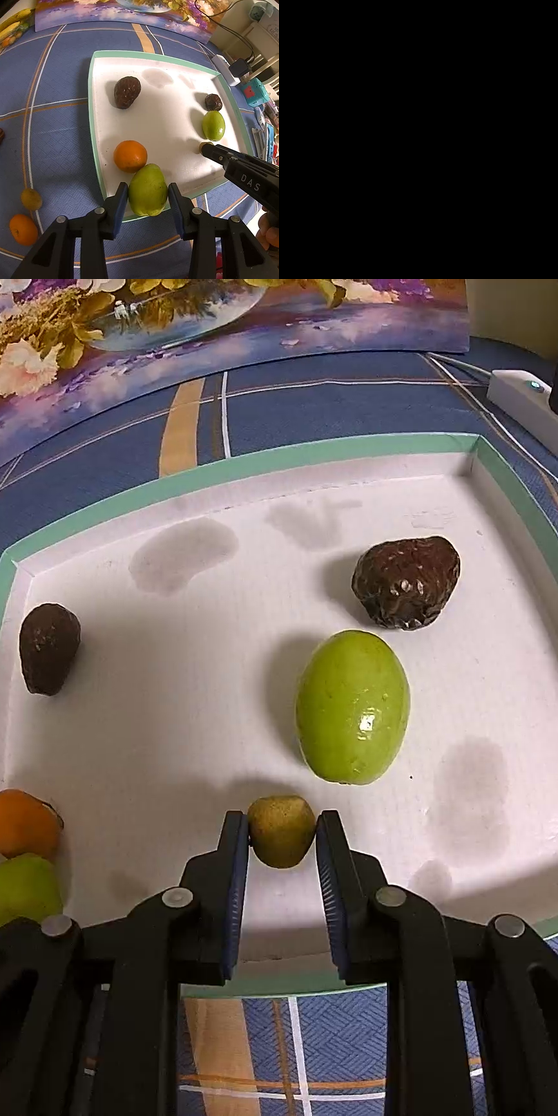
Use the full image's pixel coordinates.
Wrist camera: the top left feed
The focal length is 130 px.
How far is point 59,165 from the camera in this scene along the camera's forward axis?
0.435 ft

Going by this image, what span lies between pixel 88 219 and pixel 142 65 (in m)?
0.24

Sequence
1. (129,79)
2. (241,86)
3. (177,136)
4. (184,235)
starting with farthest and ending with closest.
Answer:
(241,86)
(177,136)
(129,79)
(184,235)

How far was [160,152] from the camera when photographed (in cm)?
17.1

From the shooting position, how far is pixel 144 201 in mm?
101

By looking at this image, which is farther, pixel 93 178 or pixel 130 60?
pixel 130 60

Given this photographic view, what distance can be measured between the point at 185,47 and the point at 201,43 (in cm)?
15.6

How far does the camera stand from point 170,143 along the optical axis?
0.591 ft

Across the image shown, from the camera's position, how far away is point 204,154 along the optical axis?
163mm

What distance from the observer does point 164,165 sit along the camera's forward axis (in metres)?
0.17

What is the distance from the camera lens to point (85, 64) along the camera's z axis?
18.4 centimetres

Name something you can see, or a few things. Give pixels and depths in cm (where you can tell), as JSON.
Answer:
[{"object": "small yellowish fruit", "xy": [31, 198]}, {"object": "large green fruit", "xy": [148, 193], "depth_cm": 10.3}, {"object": "white tray", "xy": [165, 57], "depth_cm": 20.6}, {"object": "orange", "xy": [22, 229]}]

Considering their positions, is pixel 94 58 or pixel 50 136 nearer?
pixel 50 136

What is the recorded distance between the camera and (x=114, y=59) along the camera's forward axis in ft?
0.61

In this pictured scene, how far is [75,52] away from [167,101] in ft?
0.64

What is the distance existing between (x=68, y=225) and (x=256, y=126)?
0.51 meters

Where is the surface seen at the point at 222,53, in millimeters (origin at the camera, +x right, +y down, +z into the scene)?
(363, -402, 415)

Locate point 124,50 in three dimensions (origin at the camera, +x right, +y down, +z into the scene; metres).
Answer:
(-0.031, -0.176, 0.214)
